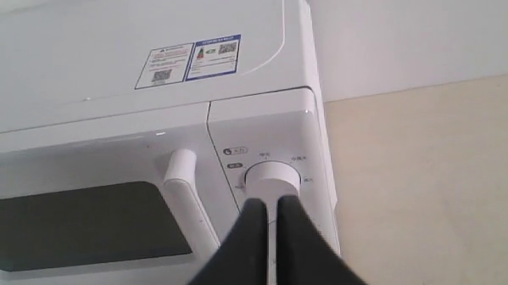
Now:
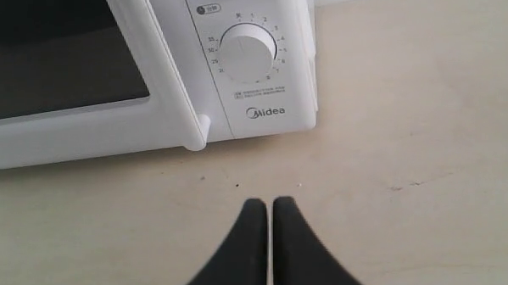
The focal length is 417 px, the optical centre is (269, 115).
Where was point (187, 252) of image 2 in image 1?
out of view
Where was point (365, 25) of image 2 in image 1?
[372, 134]
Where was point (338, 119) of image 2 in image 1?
[358, 258]
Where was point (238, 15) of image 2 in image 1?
hidden
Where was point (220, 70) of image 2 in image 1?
hidden
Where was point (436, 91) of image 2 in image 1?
[442, 231]
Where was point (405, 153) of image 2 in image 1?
out of view
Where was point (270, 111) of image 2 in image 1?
hidden
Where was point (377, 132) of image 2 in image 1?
[394, 279]
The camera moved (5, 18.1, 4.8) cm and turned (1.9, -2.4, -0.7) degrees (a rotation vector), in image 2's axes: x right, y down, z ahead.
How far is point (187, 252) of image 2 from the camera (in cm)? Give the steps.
In image 1: out of view, so can't triangulate
Estimated depth ≈ 33.6 cm
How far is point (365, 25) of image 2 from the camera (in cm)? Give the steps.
In image 1: (372, 134)
Lens distortion: small
Corrected for the turn = (372, 134) rotated by (-1.9, 2.4, 0.7) degrees = (391, 150)
Shift in y = 150 - 25 = 125 px
Pixels from centre = 150 - 115 = 35 px
Depth = (focal length * move down - pixels from centre * move ahead) / shift = (417 * 18.1 - 35 * 4.8) / 125 = (7547.7 - 168) / 125 = 7379.7 / 125 = 59.0 cm
